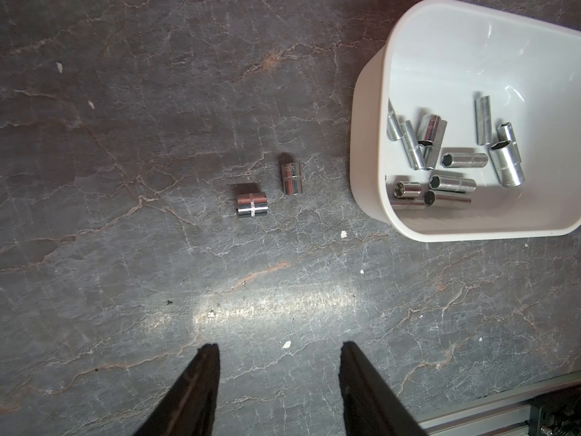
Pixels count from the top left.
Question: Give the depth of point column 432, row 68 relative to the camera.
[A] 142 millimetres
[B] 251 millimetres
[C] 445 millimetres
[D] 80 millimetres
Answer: B

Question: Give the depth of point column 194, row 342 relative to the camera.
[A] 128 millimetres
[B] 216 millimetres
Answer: B

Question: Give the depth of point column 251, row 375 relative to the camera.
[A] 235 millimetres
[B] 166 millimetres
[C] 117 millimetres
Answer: A

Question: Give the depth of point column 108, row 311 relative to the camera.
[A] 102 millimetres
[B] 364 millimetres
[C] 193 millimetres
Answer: C

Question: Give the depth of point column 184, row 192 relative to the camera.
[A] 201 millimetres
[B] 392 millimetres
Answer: A

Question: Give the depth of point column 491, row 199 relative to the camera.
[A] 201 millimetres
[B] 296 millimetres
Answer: B

